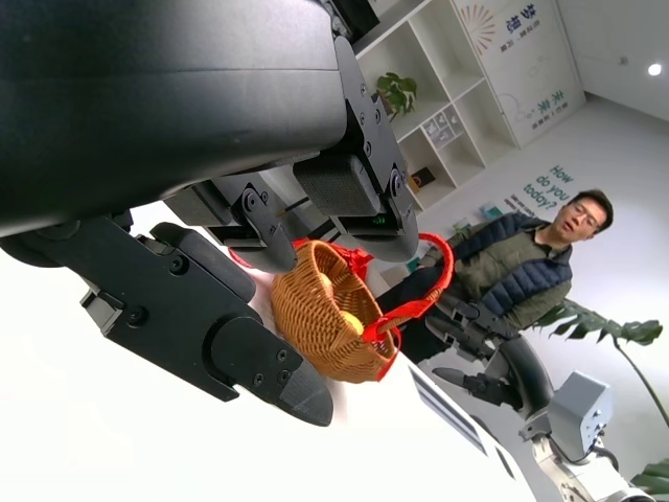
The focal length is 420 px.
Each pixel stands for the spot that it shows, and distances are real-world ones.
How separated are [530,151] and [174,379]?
412.1cm

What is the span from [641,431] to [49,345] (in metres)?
2.791

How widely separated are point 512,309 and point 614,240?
138.0cm

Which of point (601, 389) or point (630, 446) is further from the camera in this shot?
point (630, 446)

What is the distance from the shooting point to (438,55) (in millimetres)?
3706

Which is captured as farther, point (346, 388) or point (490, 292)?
point (490, 292)

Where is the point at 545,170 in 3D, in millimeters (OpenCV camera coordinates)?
(1784, -698, 3589)

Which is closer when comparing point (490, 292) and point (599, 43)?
point (490, 292)

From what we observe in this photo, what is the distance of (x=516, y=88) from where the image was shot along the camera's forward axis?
3.658 meters

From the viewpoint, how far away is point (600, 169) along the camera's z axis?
3262 mm

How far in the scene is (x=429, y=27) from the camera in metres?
3.570

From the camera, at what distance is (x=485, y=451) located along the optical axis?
1039 millimetres

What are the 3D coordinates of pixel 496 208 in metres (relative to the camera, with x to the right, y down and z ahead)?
(1.389, -0.379, 3.688)

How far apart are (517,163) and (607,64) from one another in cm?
100.6

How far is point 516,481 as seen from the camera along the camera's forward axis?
1.124 meters

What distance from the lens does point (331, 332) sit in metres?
0.430

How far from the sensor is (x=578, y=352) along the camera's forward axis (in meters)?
2.587

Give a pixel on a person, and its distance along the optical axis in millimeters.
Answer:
[523,272], 2013 millimeters
